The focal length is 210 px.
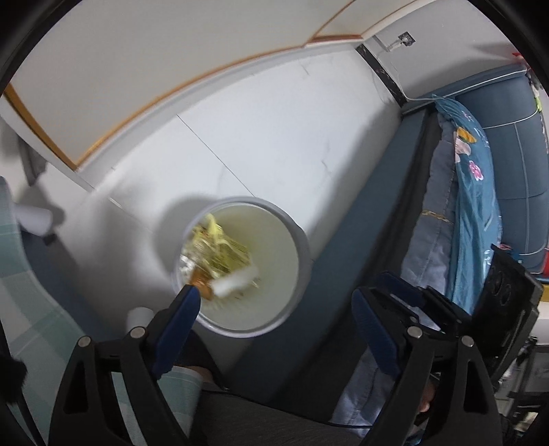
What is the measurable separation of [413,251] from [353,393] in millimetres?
263

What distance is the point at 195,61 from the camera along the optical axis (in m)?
0.281

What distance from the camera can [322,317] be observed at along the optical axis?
372 mm

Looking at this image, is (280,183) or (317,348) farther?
(280,183)

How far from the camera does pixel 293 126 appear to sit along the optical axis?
600 millimetres

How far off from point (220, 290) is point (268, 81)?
64.8 centimetres

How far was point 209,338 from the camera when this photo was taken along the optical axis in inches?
17.48

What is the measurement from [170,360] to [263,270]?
33.8cm

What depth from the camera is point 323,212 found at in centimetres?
62.7

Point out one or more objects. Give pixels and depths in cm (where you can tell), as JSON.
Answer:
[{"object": "white tissue", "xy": [237, 283], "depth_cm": 38.9}, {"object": "crumpled yellow wrapper", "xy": [220, 250], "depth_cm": 37.5}, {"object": "round grey waste bin", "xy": [302, 240], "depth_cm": 32.0}, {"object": "orange scrap", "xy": [204, 290], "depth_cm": 36.9}, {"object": "blue sofa", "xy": [515, 154]}, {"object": "floral blue quilt", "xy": [477, 206]}]

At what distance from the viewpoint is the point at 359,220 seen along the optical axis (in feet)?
1.777

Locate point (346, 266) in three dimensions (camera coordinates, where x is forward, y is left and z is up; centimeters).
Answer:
(43.9, -16.0, -7.2)

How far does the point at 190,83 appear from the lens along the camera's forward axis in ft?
1.131

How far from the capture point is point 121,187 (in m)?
0.377

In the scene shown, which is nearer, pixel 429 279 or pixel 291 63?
pixel 429 279

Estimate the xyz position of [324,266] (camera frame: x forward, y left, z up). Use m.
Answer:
(0.517, -0.127, -0.081)

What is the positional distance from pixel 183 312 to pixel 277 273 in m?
0.282

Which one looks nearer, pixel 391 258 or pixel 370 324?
pixel 370 324
